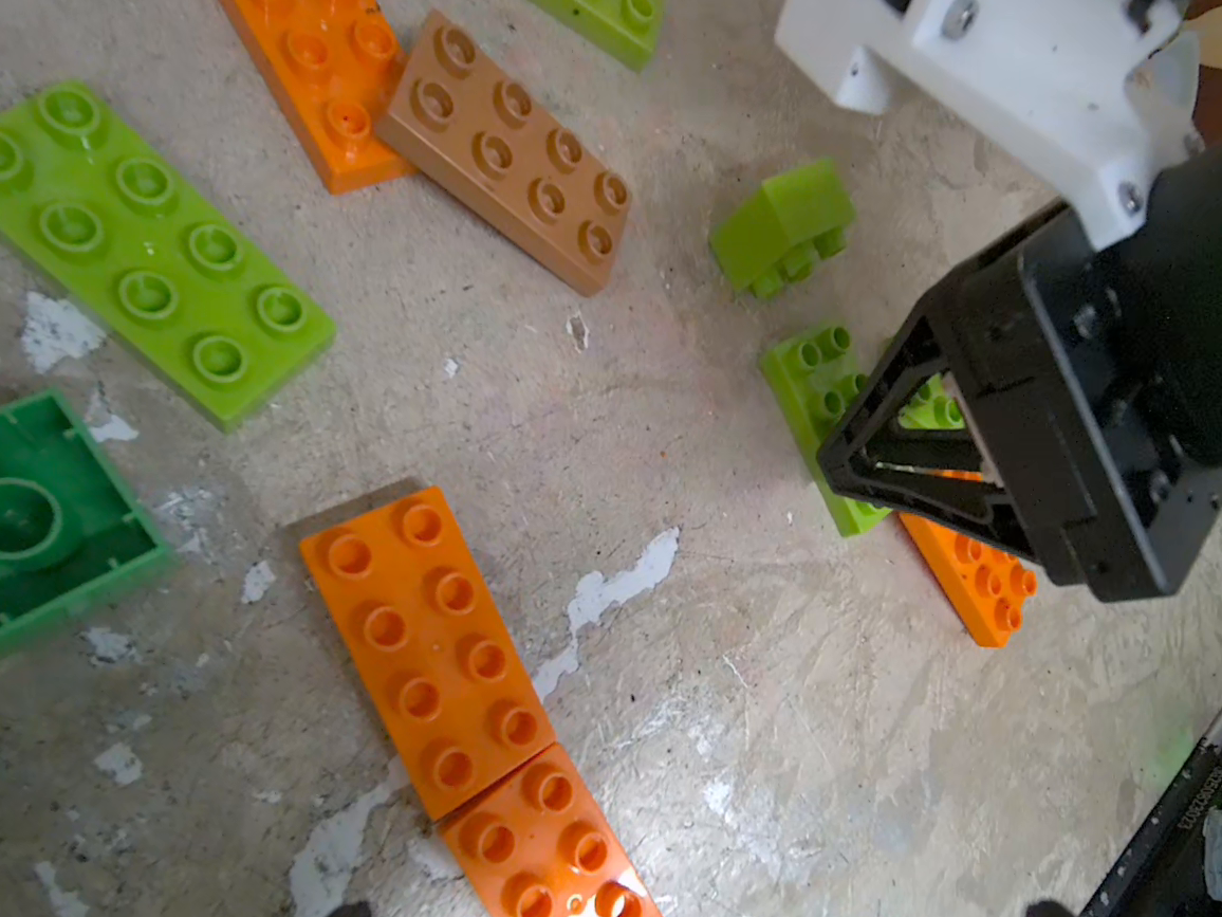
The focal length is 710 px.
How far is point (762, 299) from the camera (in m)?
0.238
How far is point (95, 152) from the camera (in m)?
0.141
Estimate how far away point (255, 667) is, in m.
0.151
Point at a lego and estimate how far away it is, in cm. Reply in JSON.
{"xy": [55, 172], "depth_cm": 13.8}
